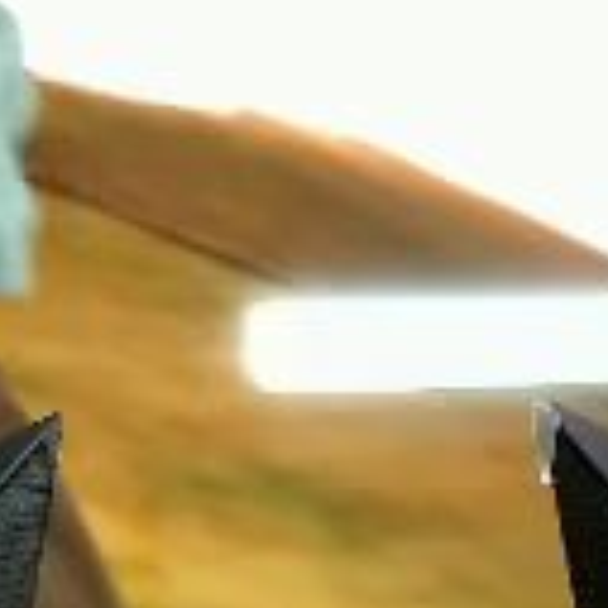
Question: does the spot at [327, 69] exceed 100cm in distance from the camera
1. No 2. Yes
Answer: 1

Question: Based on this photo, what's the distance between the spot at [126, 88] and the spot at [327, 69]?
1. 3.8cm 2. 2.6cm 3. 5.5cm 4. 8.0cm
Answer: 4

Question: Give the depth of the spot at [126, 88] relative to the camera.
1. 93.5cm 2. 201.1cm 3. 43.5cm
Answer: 3

